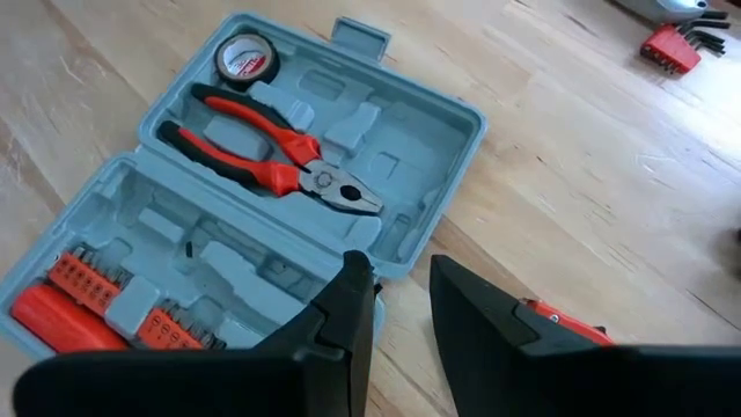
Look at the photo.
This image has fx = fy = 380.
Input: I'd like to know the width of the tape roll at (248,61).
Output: roughly 1.7 inches
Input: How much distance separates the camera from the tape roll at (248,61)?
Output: roughly 10.6 inches
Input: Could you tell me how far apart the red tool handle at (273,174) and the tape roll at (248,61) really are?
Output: roughly 3.8 inches
